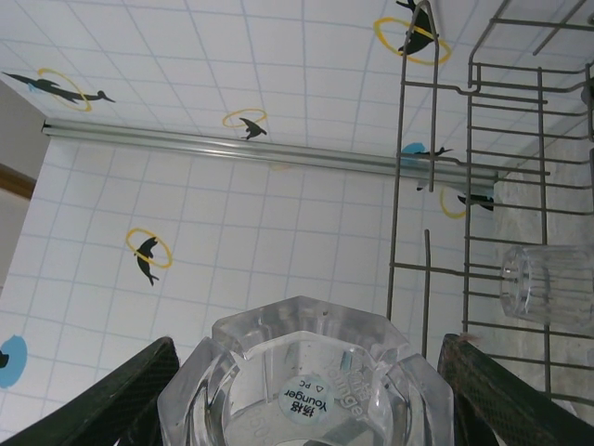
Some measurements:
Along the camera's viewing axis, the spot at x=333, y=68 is 50.5 centimeters out.
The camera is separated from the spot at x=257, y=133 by 71.8 centimeters.
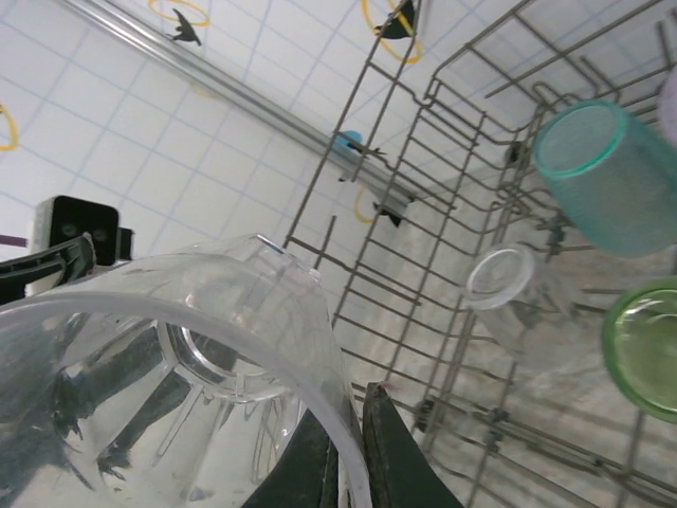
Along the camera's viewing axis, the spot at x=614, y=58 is 38.9 centimeters out.
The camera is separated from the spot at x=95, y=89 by 66.0 centimeters.
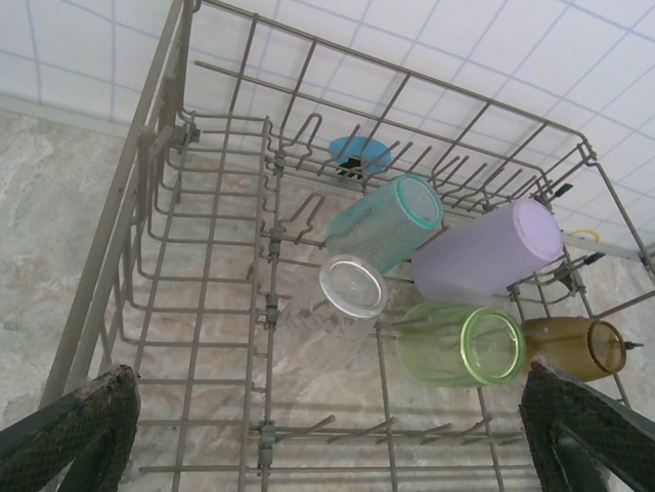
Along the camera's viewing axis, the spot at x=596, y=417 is 7.0 centimeters out.
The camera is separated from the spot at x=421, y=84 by 45.8 centimeters.
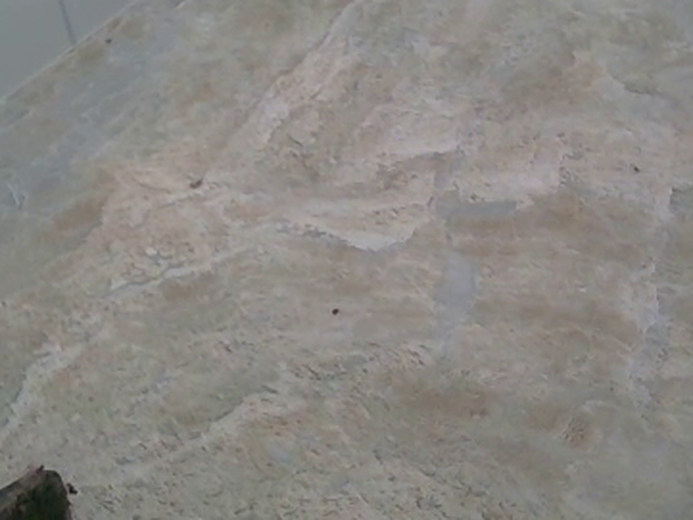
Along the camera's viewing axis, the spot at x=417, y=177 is 23.6 centimeters out.
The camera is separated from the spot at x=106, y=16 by 40.5 centimeters.
